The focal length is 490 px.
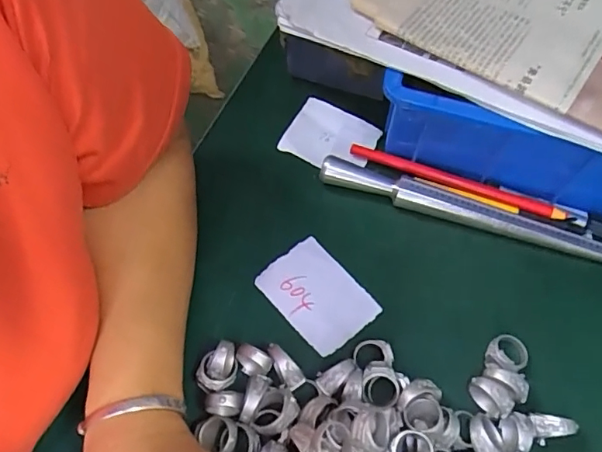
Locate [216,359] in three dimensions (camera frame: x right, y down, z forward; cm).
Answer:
(-5.2, 8.3, 30.2)

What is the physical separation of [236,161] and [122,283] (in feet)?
0.536

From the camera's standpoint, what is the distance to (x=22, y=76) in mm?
185

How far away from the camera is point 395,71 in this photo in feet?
1.097

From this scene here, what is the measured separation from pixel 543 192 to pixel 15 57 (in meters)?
0.347

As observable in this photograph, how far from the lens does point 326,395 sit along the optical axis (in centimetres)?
30.5

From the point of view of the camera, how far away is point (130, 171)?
10.61 inches

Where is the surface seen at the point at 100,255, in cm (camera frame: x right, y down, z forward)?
(-11.5, 1.7, 27.7)

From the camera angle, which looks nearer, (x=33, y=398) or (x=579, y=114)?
(x=33, y=398)

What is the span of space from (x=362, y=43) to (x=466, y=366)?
23.3cm

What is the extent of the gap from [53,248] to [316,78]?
0.922 feet

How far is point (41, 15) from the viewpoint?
186 millimetres

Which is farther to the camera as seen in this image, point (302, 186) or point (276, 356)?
point (302, 186)

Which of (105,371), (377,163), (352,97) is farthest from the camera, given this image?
(352,97)

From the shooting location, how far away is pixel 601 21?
1.031ft

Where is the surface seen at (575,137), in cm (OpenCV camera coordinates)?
(16.7, -5.4, 29.5)

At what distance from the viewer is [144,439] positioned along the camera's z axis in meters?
0.239

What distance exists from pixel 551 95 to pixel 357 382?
8.35 inches

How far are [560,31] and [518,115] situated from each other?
65 millimetres

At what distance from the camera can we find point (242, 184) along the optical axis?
1.302 ft

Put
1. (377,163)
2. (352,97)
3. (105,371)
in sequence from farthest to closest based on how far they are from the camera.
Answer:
(352,97) > (377,163) > (105,371)

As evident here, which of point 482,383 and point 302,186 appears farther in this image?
point 302,186

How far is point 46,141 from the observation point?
0.672 ft
